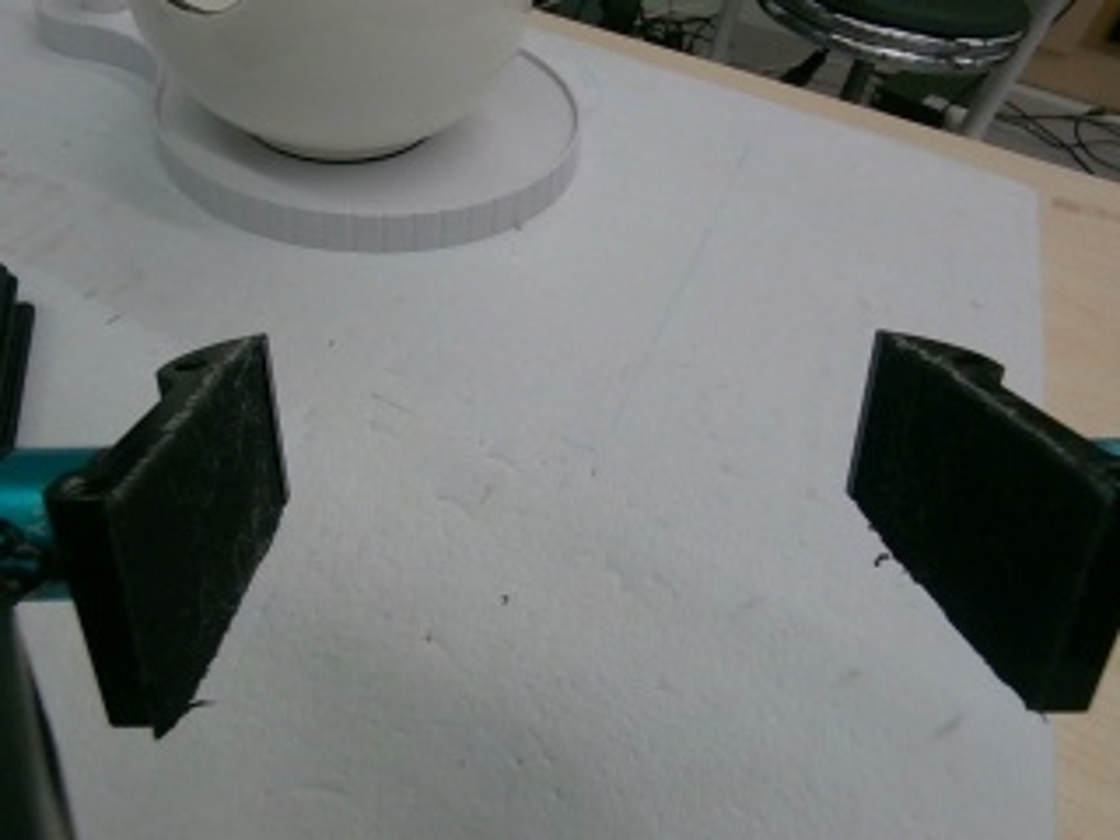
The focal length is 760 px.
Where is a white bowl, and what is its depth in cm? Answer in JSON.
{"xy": [341, 78], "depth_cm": 22.4}
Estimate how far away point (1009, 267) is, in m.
0.29
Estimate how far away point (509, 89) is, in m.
0.32
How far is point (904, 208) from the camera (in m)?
0.31
